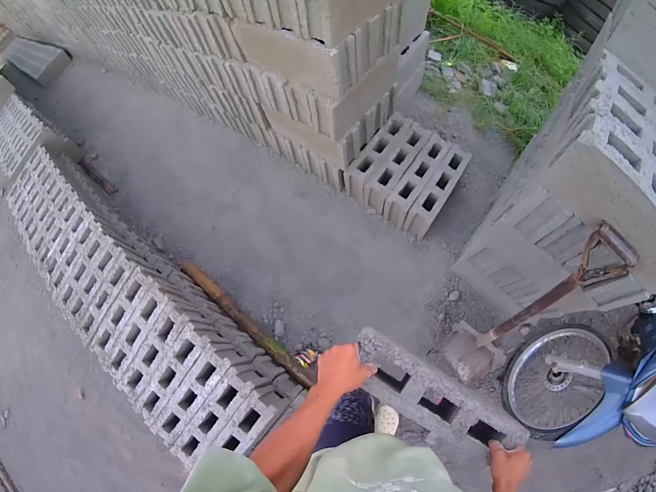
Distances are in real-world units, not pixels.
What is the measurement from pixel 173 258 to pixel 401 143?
1195 mm

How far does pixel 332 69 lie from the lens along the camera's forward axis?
31.64 inches

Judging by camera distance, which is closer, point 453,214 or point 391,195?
point 391,195

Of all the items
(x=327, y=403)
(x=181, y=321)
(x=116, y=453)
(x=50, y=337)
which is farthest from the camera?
(x=50, y=337)

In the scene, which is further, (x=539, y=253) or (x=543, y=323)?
(x=543, y=323)

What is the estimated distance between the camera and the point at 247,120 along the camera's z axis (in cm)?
147.9

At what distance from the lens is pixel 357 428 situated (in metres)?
0.673

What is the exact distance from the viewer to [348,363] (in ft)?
1.783

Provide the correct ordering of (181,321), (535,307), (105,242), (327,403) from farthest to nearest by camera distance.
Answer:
(105,242) → (181,321) → (535,307) → (327,403)

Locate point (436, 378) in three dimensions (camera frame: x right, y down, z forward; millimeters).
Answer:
(198, 236, 550)

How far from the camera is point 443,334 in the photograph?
4.209 feet

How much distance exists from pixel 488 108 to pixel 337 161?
0.998m

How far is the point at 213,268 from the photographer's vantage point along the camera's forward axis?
1493mm

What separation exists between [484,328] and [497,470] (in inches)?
35.65

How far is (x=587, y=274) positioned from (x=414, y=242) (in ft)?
2.840

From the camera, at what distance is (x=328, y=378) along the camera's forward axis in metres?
0.525

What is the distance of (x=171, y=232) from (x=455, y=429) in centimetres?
154.9

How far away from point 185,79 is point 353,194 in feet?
3.311

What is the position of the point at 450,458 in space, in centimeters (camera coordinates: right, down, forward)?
(52.2, 86.5, 111.8)

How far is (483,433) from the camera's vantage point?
580 mm

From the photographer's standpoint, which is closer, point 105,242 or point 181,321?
point 181,321

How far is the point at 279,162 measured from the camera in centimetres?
162.5

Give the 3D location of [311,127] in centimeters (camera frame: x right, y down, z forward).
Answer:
(-5.3, -42.4, 113.7)
